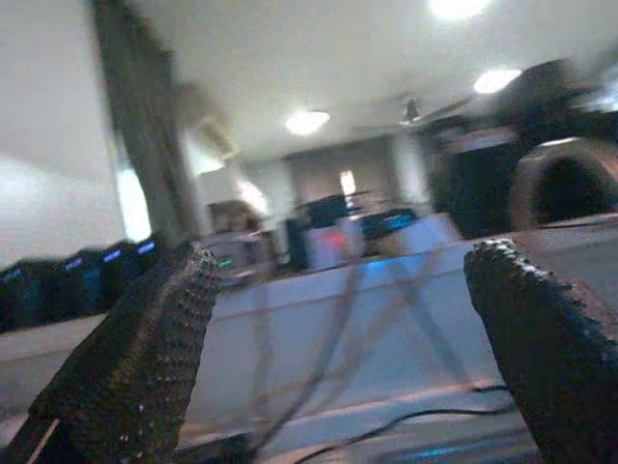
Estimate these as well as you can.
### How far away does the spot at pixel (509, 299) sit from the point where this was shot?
~8.1 centimetres

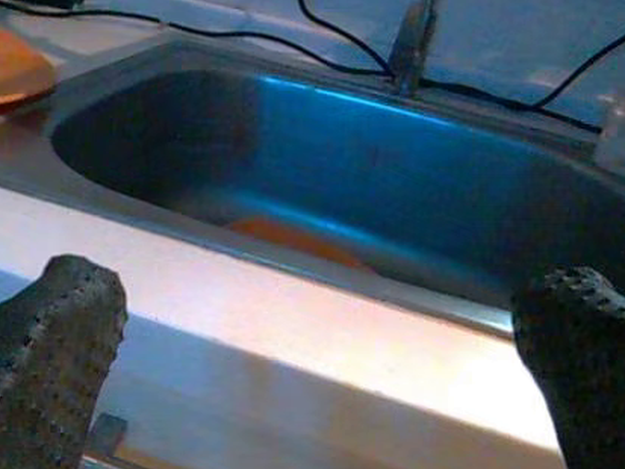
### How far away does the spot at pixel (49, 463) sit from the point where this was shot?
~7.2 centimetres

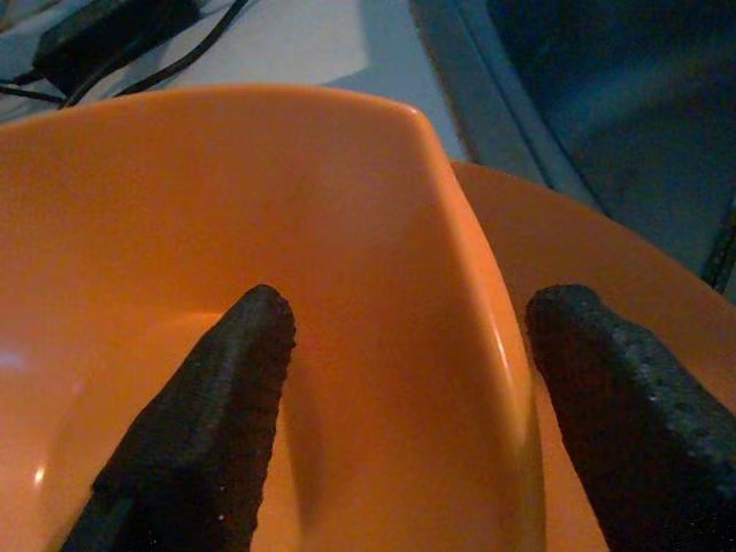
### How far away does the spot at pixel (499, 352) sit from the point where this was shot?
~8.1 centimetres

